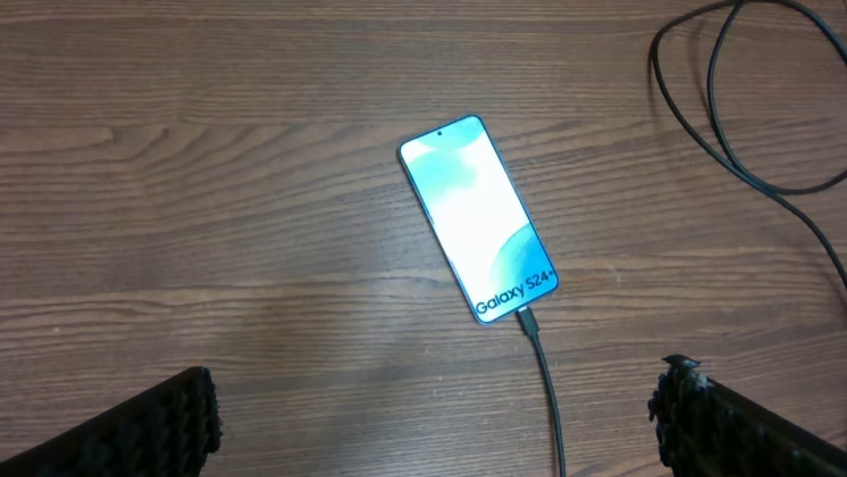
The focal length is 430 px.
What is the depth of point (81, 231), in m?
0.309
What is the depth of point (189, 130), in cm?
32.9
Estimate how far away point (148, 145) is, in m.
0.323
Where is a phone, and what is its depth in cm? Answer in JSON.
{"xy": [474, 210], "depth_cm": 34.2}
